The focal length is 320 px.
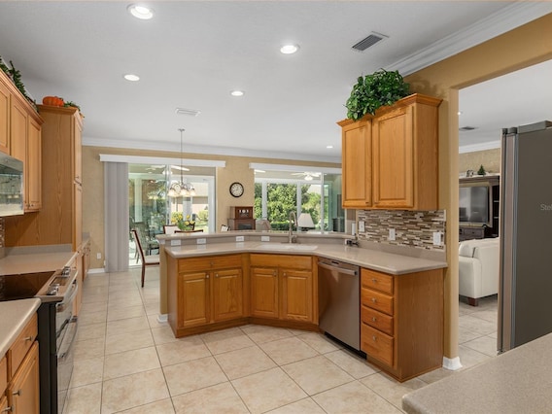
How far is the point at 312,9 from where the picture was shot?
225 centimetres

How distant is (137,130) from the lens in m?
5.76

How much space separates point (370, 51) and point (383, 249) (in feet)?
6.25

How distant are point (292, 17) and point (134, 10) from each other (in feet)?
3.59

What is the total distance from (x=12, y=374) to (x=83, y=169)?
578 centimetres

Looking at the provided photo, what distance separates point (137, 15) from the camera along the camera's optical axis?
7.35 feet

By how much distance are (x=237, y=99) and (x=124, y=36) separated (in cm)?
179

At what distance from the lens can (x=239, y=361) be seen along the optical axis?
9.51 ft

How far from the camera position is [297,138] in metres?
6.72

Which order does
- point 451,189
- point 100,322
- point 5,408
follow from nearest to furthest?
point 5,408 < point 451,189 < point 100,322

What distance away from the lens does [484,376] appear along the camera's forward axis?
0.91 m

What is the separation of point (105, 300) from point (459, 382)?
16.0 feet

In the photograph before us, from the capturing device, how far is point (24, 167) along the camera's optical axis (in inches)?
109

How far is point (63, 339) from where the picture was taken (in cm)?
213

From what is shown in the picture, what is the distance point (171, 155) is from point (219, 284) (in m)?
4.47

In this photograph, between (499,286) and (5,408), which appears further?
(499,286)

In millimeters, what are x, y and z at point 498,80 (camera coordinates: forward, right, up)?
(3675, 2443, 1399)

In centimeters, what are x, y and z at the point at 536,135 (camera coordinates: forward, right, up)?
(230, 179, 49)

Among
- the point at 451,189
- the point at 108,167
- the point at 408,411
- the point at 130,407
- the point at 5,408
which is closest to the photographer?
the point at 408,411

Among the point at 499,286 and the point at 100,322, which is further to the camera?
the point at 100,322

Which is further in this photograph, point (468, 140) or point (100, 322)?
point (468, 140)

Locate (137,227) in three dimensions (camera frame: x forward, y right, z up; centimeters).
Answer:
(700, -304, -46)

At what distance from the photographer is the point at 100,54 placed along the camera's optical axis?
2848 mm
